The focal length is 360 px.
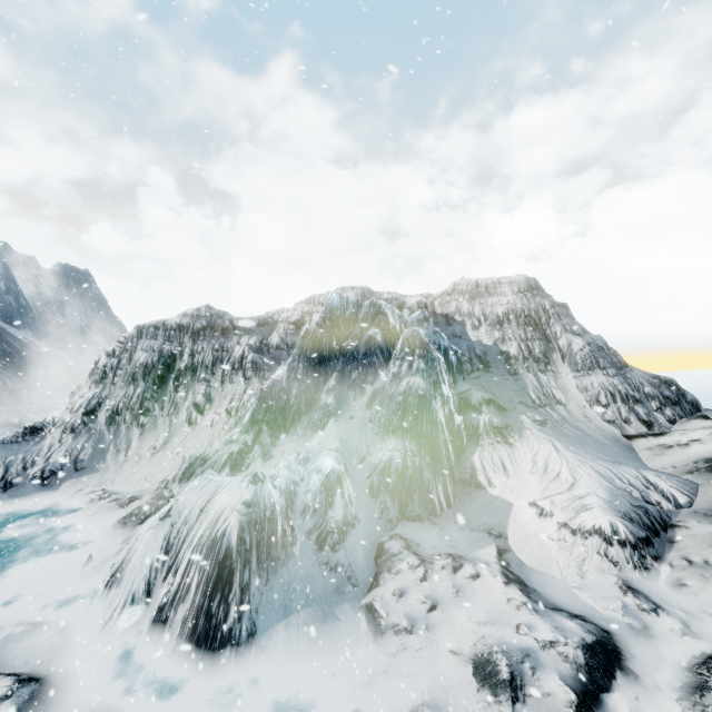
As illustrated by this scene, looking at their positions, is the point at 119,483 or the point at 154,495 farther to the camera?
the point at 119,483

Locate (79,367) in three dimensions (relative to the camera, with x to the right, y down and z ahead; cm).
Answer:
(-3007, 127, 3872)

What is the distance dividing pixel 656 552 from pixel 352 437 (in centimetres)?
564

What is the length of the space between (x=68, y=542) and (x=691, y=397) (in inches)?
655

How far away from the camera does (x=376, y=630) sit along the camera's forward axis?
4.46 metres

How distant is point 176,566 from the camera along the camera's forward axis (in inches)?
201

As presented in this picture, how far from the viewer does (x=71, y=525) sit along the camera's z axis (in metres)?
7.75

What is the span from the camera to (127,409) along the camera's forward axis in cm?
1172

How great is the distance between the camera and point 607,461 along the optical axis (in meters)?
7.69

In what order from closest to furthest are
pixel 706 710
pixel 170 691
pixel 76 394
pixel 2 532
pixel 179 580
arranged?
pixel 706 710 → pixel 170 691 → pixel 179 580 → pixel 2 532 → pixel 76 394

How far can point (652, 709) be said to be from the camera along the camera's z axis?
3.42m

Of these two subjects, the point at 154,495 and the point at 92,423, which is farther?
the point at 92,423

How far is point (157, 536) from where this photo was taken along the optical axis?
5.57 m

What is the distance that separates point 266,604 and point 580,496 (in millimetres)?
5569

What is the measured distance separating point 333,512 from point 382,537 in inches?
37.1

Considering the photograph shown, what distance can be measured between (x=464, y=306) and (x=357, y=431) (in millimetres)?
7341

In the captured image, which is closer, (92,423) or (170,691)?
(170,691)

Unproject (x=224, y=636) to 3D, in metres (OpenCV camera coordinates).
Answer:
(-1.60, 3.41, 4.32)

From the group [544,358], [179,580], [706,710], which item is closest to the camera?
[706,710]

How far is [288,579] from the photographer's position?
5062mm

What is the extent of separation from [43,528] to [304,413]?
6.13 metres

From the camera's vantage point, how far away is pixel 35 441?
10.8 meters

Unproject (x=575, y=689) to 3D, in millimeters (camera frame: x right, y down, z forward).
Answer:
(2164, 3281, 3506)
